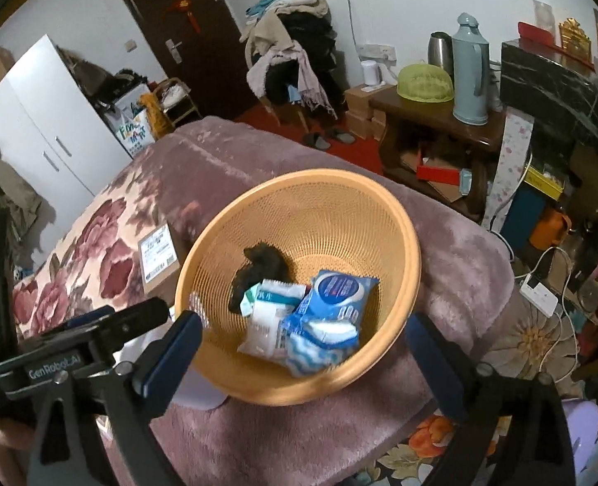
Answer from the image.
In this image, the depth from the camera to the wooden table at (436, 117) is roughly 687 mm.
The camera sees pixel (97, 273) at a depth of 605 mm.
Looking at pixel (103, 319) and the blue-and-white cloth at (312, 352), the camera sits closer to pixel (103, 319).
